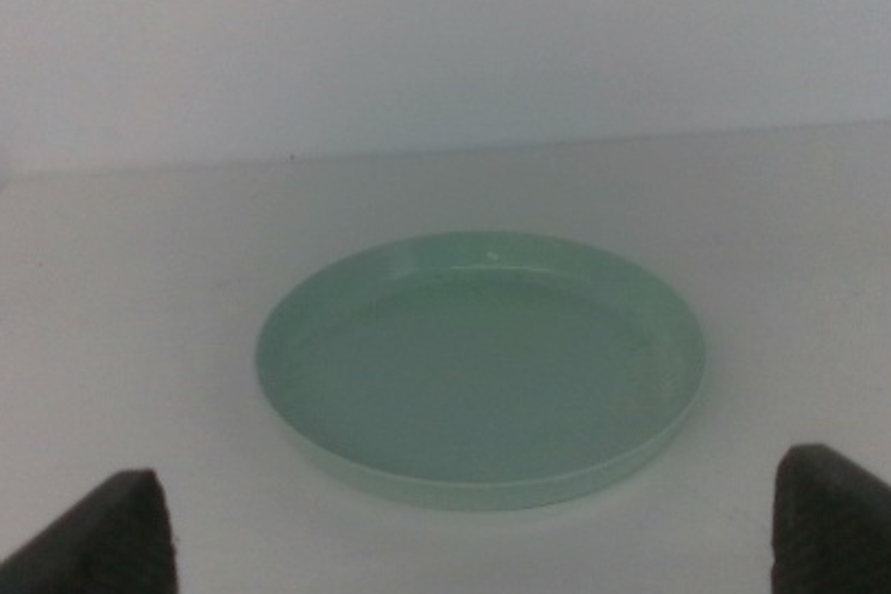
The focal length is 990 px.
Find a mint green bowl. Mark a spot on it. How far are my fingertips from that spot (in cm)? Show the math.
Where the fingertips would meet: at (491, 517), depth ≈ 11.9 cm
Mint green bowl: at (483, 367), depth ≈ 42.0 cm
Ahead = object depth − fingertip depth = 42.0 − 11.9 = 30.1 cm
Right of the fingertips ≈ 0.6 cm
Down from the fingertips ≈ 0.9 cm
Distance = √(ahead² + right² + down²) = √(30.1² + 0.6² + 0.9²) = 30.1 cm
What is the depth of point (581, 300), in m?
0.465
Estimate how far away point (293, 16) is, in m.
0.583
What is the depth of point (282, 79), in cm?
60.1
